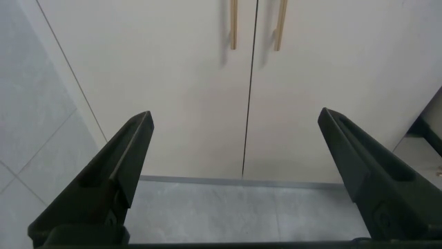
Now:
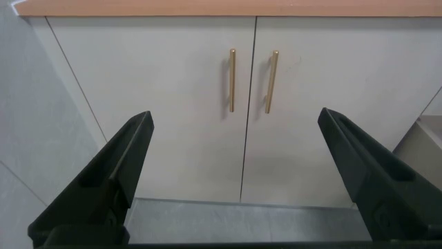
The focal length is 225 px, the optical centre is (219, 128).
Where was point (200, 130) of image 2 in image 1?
[196, 81]
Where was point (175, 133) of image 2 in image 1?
[166, 86]
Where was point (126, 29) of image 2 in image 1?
out of view
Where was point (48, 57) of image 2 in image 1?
out of view
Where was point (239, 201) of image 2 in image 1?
[241, 177]
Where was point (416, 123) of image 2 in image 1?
out of view
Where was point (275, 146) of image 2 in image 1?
[284, 102]
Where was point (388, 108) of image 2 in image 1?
[424, 45]
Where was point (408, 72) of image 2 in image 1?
out of view
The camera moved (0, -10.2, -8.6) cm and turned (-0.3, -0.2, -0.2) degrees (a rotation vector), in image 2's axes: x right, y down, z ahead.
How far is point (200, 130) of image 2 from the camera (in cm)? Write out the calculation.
Match in image 1: (196, 81)
Lens distortion: small
Without the rotation = (196, 81) rotated by (0.3, 0.2, 0.2) degrees = (197, 80)
Shift in y = 80 - 130 = -50 px
Pixels from centre = 80 - 128 = -48 px
Depth = (focal length · move down - pixels from centre · move ahead) / shift = (225 · (-10.2) - (-48) · (-8.6)) / (-50) = (-2295 - 412.8) / (-50) = -2707.8 / (-50) = 54.2 cm
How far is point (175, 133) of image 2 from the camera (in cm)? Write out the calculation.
Match in image 1: (166, 86)
Lens distortion: small
Without the rotation = (166, 86) rotated by (0.3, 0.2, 0.2) degrees = (167, 85)
Shift in y = 85 - 133 = -48 px
Pixels from centre = 85 - 128 = -43 px
Depth = (focal length · move down - pixels from centre · move ahead) / shift = (225 · (-10.2) - (-43) · (-8.6)) / (-48) = (-2295 - 369.8) / (-48) = -2664.8 / (-48) = 55.5 cm
